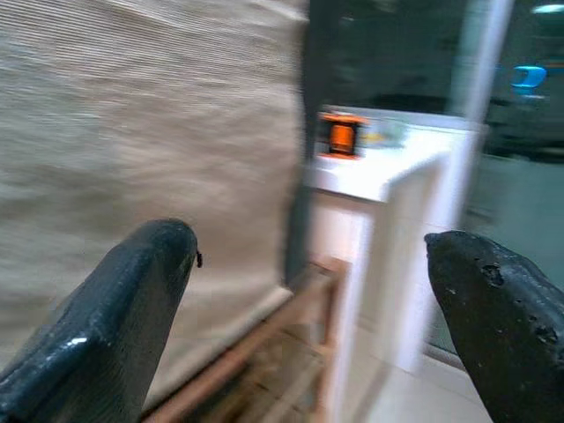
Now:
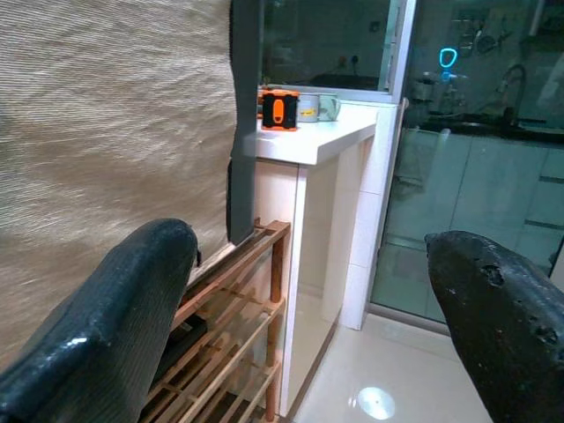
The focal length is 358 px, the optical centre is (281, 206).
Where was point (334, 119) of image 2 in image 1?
[401, 145]
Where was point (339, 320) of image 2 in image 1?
[391, 360]
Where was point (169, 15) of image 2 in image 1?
[232, 43]
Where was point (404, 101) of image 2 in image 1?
[477, 126]
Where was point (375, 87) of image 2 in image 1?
[445, 110]
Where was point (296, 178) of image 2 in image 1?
[357, 212]
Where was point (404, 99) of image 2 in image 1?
[478, 123]
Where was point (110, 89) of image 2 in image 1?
[164, 128]
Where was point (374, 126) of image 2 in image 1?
[443, 153]
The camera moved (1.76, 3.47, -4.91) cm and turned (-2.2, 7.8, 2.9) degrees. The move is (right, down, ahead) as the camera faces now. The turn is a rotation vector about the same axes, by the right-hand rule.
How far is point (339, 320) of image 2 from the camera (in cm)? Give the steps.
Match in image 1: (391, 360)
Lens distortion: small
Corrected for the turn = (391, 360) rotated by (2.2, -7.8, -2.9) degrees = (345, 335)
Parallax in y = 335 - 320 = 15 px
Pixels from centre = 335 - 206 = 129 px
Depth = (focal length × move down - pixels from centre × move ahead) / parallax = (358 × 3.47 - 129 × (-4.91)) / 15 = (1242.26 - (-633.39)) / 15 = 1875.65 / 15 = 125.0 cm
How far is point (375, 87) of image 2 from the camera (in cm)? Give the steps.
Match in image 1: (445, 110)
Lens distortion: small
Corrected for the turn = (445, 110) rotated by (2.2, -7.8, -2.9) degrees = (386, 94)
Parallax in x = 386 - 375 = 11 px
Pixels from centre = 386 - 281 = 105 px
Depth = (focal length × move right - pixels from centre × move ahead) / parallax = (358 × 1.76 - 105 × (-4.91)) / 11 = (630.08 - (-515.55)) / 11 = 1145.63 / 11 = 104.1 cm
